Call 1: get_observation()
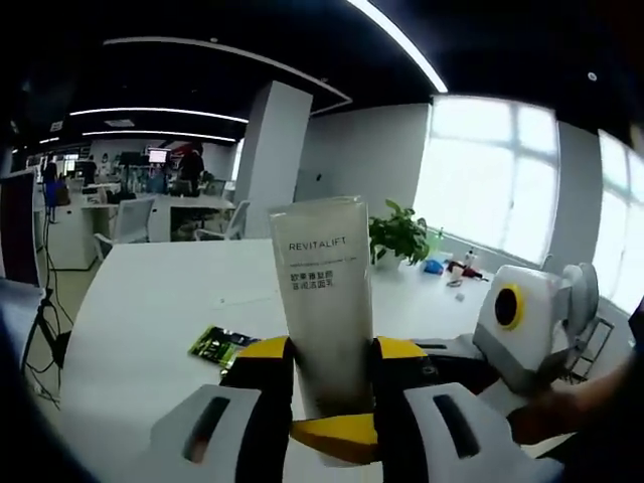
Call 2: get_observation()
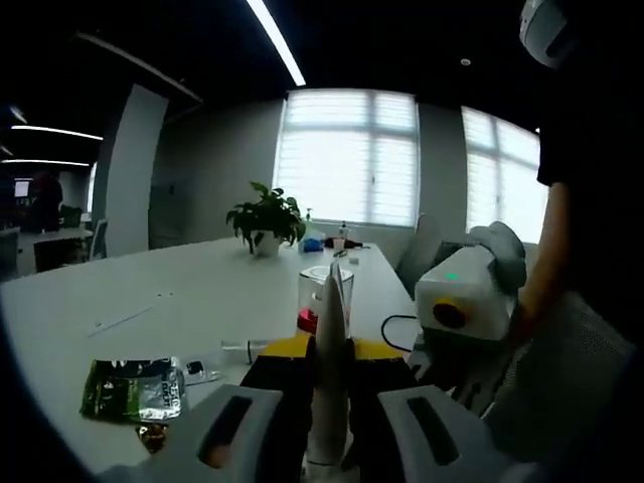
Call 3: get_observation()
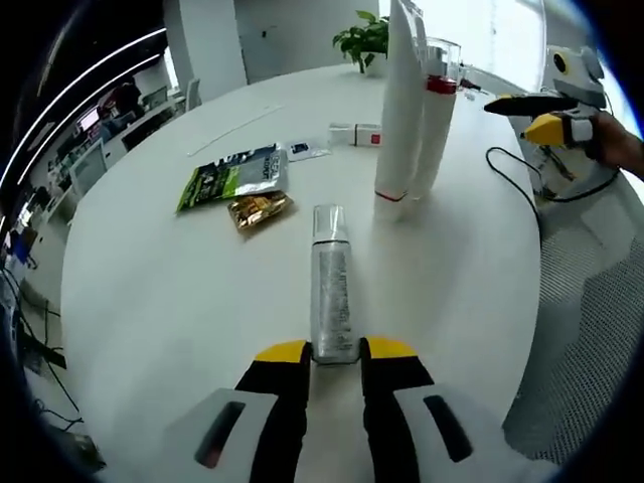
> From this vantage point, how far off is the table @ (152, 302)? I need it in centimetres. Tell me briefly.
That's 15.7 centimeters.
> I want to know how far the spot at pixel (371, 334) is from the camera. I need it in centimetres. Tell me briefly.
Its depth is about 13.8 centimeters.
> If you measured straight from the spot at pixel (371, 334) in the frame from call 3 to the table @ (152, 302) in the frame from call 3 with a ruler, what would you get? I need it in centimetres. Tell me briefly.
Around 21.2 centimeters, point to point.
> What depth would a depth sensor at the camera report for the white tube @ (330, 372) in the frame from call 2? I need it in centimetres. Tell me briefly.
Roughly 9.0 centimeters from the viewpoint.
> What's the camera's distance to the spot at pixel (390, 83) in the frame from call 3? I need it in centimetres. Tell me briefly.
The camera is 9.5 centimeters from the spot at pixel (390, 83) in the frame from call 3.
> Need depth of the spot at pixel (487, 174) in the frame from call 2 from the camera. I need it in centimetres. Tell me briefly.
Approximately 213.8 centimeters.
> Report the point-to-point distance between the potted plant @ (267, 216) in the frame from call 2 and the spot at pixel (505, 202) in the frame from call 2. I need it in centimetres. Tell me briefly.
That's roughly 303.0 centimeters.
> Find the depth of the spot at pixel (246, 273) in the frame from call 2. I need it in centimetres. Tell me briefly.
Depth: 69.9 centimeters.
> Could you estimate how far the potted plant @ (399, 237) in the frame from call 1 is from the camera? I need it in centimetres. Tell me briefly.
It's 99.3 centimeters away.
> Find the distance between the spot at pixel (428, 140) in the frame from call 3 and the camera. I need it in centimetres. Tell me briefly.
That's 15.3 centimeters.
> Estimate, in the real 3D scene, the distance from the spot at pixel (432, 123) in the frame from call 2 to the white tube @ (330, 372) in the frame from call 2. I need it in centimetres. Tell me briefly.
Somewhere around 296.7 centimeters.
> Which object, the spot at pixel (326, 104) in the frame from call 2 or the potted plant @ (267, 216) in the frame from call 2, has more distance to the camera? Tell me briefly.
The spot at pixel (326, 104) in the frame from call 2 is farther.
